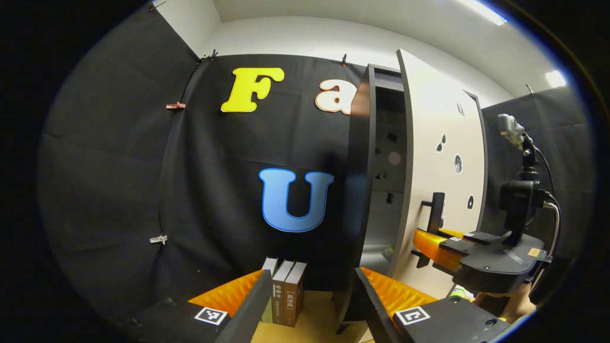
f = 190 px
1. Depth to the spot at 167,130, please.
76.0 centimetres.
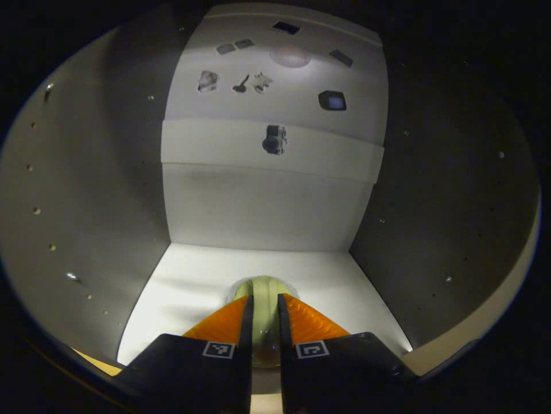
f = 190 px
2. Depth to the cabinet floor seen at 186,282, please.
23.7 centimetres.
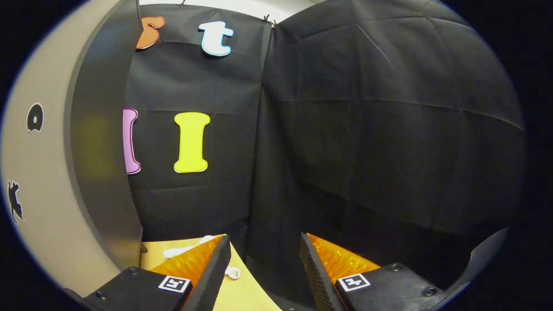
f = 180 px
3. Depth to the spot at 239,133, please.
82.3 centimetres.
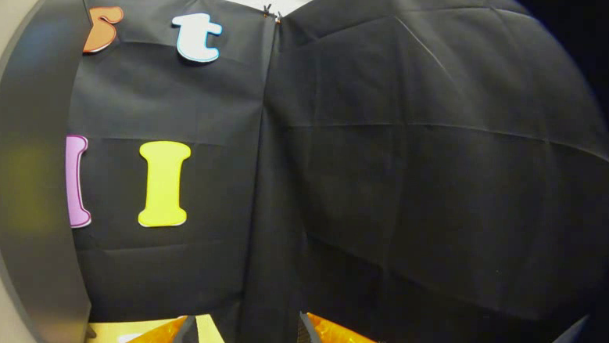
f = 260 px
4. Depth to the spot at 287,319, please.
71.2 centimetres.
